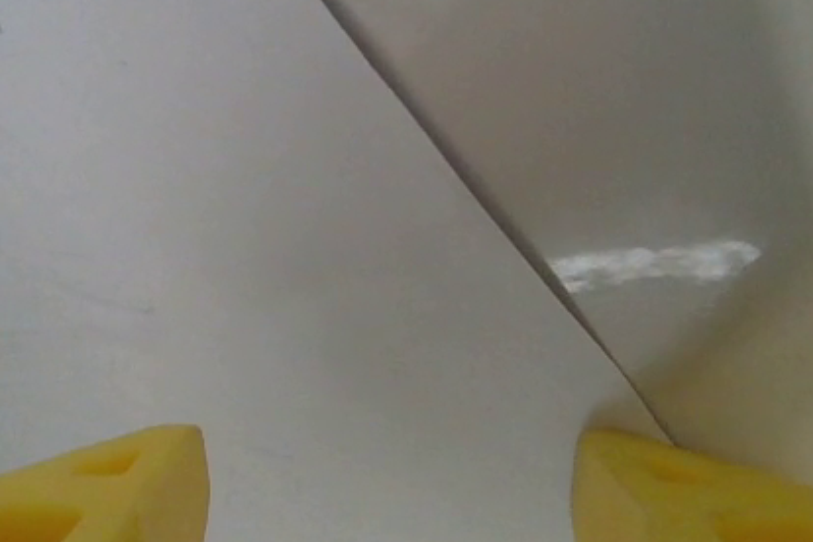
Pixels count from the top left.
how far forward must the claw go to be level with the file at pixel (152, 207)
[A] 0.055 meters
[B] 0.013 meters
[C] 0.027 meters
C
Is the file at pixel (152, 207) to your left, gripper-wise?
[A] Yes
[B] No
A
